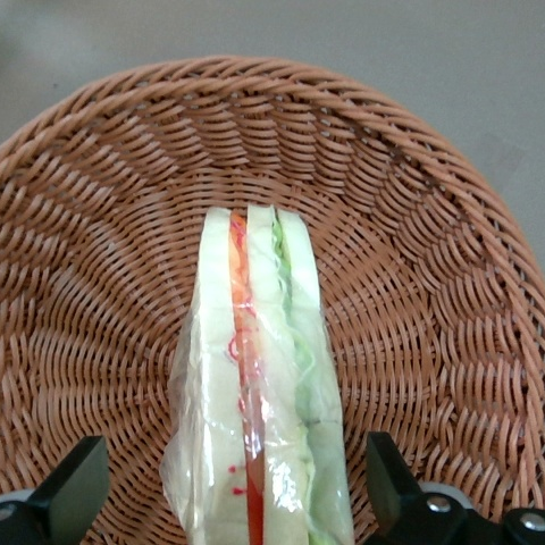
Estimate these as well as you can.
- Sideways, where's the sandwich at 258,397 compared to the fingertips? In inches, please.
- Right 0.4 inches
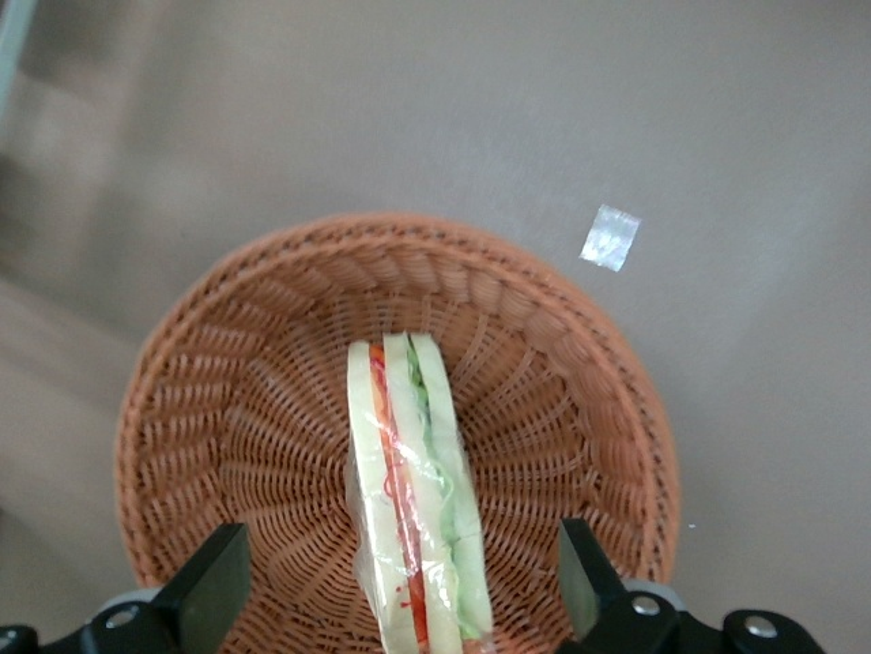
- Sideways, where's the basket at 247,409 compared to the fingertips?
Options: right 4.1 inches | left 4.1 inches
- left 4.1 inches
